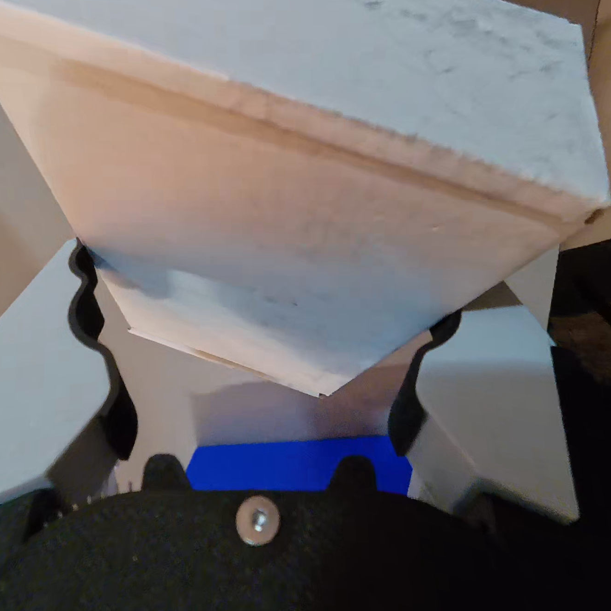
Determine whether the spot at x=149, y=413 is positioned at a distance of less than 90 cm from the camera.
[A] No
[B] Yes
[B]
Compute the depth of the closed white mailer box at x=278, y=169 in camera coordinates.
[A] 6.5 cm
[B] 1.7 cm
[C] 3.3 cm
[A]
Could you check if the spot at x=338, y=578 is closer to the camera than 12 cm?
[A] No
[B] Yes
[B]
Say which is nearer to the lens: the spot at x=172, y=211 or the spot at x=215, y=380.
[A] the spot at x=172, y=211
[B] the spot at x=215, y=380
[A]
